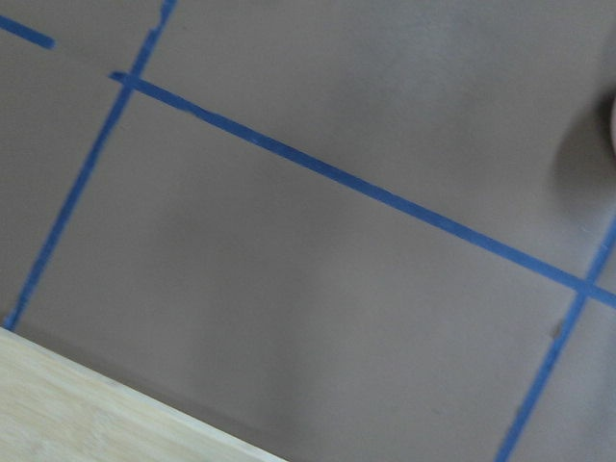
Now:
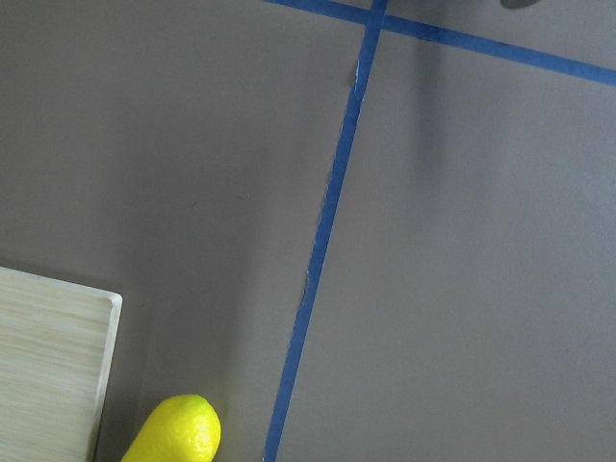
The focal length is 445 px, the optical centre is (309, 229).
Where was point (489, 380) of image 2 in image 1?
out of view
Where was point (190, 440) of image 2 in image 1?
out of view
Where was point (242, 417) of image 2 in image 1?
out of view
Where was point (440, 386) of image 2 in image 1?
out of view
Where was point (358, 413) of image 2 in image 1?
out of view
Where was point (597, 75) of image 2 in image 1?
out of view
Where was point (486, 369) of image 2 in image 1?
out of view
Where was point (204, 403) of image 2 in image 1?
out of view
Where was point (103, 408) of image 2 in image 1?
out of view
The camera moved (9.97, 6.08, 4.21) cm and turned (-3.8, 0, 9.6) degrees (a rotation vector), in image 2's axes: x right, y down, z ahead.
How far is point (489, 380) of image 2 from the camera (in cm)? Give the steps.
Same point in image 1: out of view, so can't triangulate
Depth by eye ≈ 32.7 cm
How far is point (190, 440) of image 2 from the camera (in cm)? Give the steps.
Same point in image 1: out of view, so can't triangulate
Depth by eye ≈ 28.6 cm
